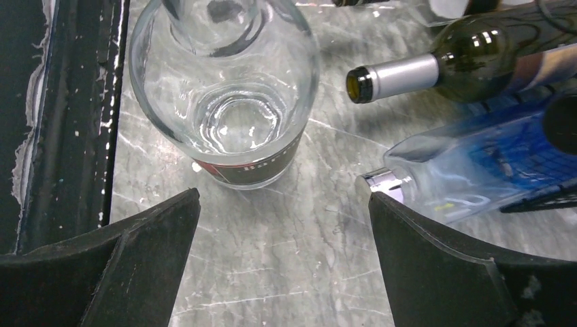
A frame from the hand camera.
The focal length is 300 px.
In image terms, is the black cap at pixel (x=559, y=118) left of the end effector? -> no
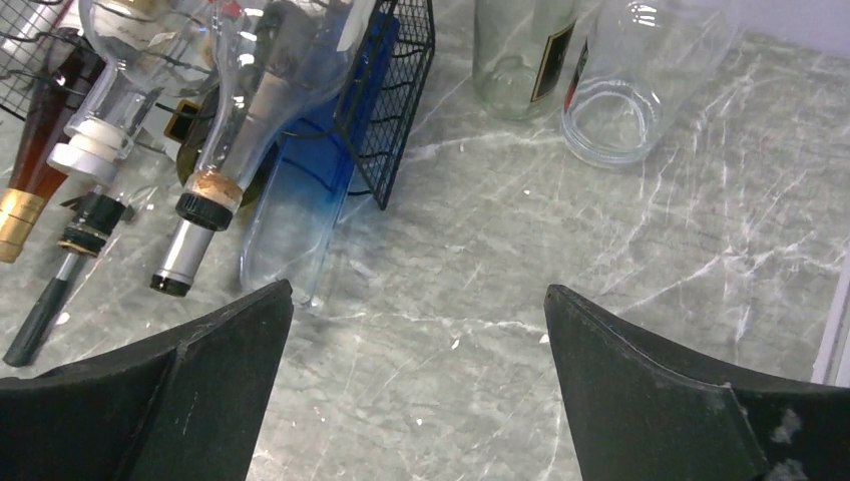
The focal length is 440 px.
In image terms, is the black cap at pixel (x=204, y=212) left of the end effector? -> yes
